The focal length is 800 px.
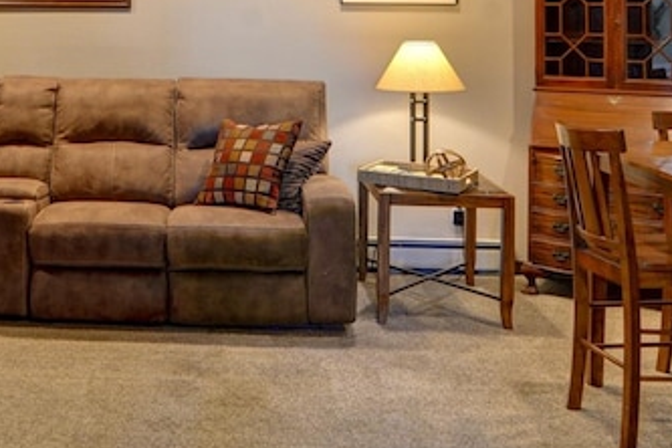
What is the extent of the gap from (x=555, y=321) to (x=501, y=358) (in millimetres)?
601

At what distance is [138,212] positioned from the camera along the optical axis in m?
3.64

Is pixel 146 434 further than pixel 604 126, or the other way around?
pixel 604 126

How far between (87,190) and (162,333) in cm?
92

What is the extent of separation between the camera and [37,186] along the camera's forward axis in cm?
375

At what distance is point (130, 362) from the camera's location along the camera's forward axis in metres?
3.18

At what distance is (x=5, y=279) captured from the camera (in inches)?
138

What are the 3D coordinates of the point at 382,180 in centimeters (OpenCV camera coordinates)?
(22, -21, 384)

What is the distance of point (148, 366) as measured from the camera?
124 inches

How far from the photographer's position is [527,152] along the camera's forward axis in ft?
14.8

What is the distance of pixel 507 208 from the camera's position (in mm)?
3651

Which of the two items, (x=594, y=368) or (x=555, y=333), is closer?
(x=594, y=368)

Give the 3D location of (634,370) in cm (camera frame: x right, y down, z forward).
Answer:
(88, 43, 251)

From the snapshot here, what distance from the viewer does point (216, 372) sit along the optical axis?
3104 millimetres

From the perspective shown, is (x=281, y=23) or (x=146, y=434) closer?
(x=146, y=434)

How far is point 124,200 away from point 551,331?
6.91ft

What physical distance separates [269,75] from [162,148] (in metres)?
0.85

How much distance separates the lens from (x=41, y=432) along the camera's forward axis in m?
2.56

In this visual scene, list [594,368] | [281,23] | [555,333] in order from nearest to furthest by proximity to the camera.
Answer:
[594,368] → [555,333] → [281,23]

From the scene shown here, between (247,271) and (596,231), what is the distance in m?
1.49

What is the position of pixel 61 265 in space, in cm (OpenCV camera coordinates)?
(-122, 18, 350)

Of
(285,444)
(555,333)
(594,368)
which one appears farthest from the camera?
(555,333)

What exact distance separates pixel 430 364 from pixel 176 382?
3.28ft
